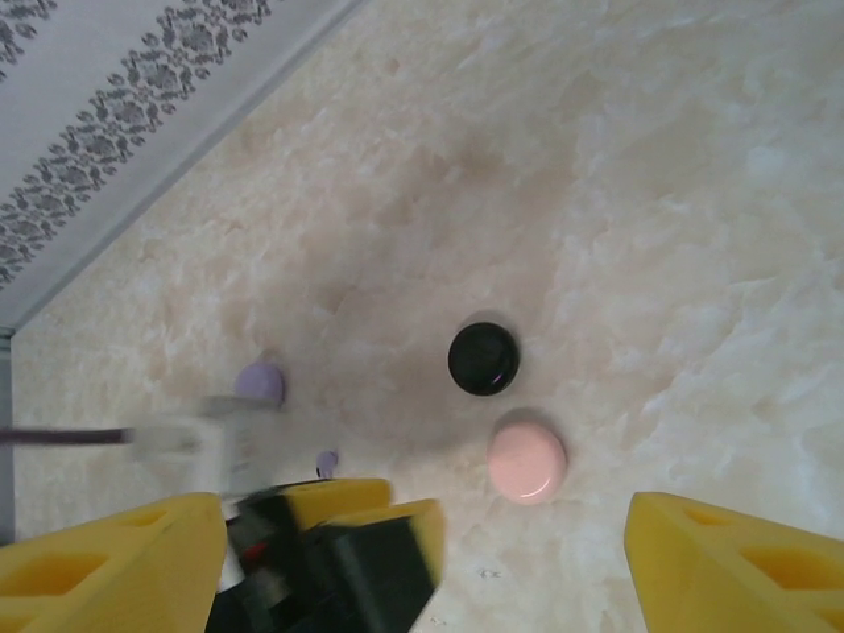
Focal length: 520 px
**Give the along-axis distance from the fingertip plane to the lilac case at x=260, y=383.
A) 0.649 m
B) 0.312 m**
B

**Give the along-axis distance from the fingertip plane to the pink case at x=528, y=460.
A) 0.175 m
B) 0.108 m**
A

**Give the along-axis distance from the fingertip plane to the black case at x=483, y=358.
A) 0.733 m
B) 0.226 m
C) 0.407 m**
B

